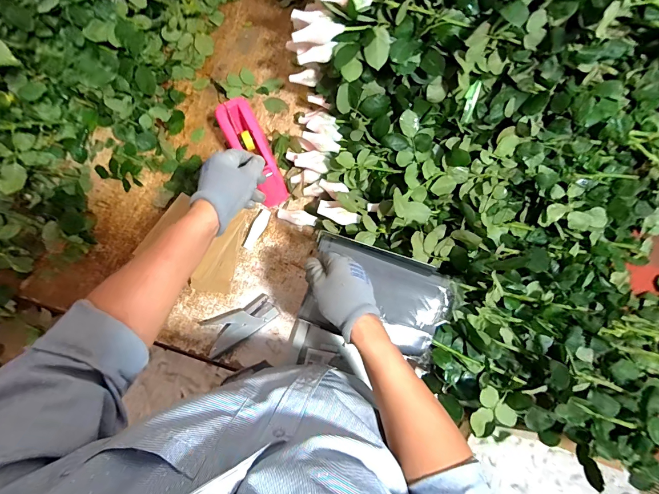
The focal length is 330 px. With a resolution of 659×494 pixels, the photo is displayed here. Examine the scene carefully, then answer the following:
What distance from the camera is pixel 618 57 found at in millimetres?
558

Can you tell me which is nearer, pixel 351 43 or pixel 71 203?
pixel 351 43

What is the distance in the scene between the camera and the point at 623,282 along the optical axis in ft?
2.090

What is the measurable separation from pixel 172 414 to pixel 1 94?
80.1cm

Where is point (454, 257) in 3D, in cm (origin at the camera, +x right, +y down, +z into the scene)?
(23.8, 2.0, 62.1)

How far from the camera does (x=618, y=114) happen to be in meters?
0.590

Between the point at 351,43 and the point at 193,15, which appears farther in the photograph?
the point at 193,15

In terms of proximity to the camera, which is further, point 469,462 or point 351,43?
point 351,43

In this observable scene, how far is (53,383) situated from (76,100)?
69.1 cm

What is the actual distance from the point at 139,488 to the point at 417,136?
630 millimetres

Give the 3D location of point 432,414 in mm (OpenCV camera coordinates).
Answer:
(117, 191, 374)

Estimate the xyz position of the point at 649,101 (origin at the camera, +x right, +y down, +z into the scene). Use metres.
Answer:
(0.573, -0.261, 0.586)

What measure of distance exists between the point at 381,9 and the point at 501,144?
31.3 centimetres

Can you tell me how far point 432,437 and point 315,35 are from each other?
0.611m

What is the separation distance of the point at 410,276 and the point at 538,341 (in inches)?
8.42

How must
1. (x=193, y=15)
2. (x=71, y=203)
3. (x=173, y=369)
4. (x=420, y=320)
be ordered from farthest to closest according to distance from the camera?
(x=173, y=369) → (x=193, y=15) → (x=71, y=203) → (x=420, y=320)

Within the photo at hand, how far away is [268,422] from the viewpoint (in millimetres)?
320

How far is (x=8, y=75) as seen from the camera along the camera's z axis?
0.665 meters

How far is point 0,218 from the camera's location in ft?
2.081

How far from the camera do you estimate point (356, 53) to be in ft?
1.783

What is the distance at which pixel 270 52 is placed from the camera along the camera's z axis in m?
0.784

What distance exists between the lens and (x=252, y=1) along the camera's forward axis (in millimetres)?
805

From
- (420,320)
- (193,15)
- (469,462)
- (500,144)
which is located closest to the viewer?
(469,462)
